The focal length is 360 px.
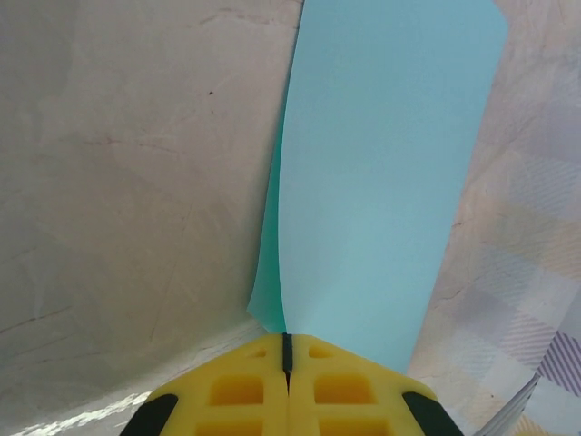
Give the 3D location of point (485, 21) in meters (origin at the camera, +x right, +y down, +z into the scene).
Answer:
(0.069, -0.068, 0.121)

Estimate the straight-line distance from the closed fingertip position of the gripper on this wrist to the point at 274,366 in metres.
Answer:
0.022

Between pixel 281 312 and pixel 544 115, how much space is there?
177 mm

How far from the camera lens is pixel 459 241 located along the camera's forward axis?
0.177m

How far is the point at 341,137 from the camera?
9.8 cm

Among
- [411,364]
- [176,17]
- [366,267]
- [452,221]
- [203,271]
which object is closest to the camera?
[176,17]

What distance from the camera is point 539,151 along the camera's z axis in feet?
0.661

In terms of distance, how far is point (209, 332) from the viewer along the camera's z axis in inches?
3.74

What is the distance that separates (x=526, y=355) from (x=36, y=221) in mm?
544

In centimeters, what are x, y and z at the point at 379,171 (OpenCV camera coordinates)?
(3.0, -1.5, 11.4)

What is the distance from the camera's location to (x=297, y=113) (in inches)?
3.40

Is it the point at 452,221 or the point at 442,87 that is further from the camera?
the point at 452,221

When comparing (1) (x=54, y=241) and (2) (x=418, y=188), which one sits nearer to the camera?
(1) (x=54, y=241)

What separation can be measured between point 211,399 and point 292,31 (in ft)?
0.252

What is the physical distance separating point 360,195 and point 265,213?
0.036 meters

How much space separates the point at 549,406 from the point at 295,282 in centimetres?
73.8

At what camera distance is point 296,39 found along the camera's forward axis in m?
0.079

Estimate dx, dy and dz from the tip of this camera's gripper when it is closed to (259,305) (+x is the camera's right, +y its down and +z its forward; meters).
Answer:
(-0.008, -0.010, 0.010)

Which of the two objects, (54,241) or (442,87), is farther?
(442,87)

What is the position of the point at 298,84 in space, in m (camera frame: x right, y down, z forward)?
(0.003, -0.031, 0.083)

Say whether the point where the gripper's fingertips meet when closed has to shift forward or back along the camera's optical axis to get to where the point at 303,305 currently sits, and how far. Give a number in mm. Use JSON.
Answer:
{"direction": "forward", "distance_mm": 21}

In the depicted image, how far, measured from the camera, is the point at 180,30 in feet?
0.209

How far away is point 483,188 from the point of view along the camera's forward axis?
0.171 metres

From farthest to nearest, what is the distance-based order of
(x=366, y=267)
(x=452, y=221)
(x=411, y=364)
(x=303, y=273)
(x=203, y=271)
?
(x=411, y=364), (x=452, y=221), (x=366, y=267), (x=303, y=273), (x=203, y=271)

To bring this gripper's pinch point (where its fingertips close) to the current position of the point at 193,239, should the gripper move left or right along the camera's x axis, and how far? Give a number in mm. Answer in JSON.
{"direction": "left", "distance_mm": 22}

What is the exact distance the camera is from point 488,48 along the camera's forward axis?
12.9 centimetres

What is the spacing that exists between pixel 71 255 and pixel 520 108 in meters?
0.189
